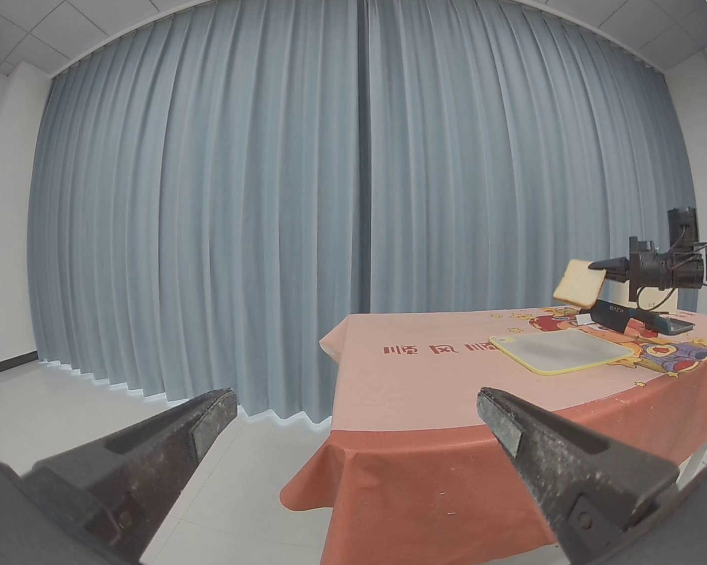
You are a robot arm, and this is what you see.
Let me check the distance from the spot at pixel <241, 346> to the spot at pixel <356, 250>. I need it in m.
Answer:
roughly 0.790 meters
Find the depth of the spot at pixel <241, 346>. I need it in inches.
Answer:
roughly 51.5 inches
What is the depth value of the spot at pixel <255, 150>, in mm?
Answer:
roughly 1228 millimeters
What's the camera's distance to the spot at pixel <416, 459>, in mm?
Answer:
roughly 226 millimeters
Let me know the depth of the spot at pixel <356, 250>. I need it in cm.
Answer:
roughly 125.3 centimeters
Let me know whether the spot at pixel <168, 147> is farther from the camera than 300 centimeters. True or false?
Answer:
false
